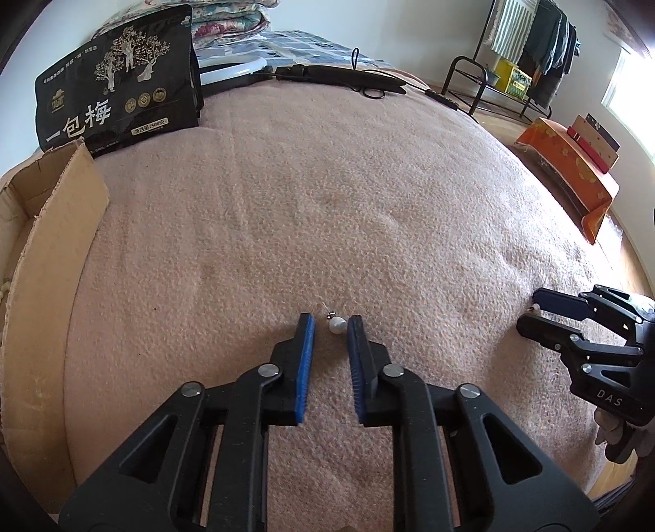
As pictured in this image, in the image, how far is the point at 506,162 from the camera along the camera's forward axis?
27.5cm

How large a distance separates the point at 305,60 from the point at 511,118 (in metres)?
2.378

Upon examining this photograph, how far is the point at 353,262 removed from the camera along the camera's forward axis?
5.88 inches

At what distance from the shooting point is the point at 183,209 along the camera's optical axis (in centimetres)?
15.7

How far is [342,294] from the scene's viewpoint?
0.137 meters

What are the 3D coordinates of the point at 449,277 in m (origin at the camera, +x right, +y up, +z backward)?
(0.080, -0.013, -0.153)

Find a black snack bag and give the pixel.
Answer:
[119, 102]

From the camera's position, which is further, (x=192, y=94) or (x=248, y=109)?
(x=248, y=109)

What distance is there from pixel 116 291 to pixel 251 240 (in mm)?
97

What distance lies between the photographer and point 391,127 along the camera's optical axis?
0.261 metres

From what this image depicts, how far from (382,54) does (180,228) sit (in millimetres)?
1888

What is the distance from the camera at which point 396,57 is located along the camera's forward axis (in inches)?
53.46

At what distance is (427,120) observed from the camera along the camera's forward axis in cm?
29.9

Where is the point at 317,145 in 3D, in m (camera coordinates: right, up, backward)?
(-0.010, 0.103, -0.216)

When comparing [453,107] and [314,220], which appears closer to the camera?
[314,220]

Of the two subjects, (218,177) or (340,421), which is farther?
(218,177)

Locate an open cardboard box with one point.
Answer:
(45,229)

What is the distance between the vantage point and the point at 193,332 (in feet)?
0.373

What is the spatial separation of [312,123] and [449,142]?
0.170 m
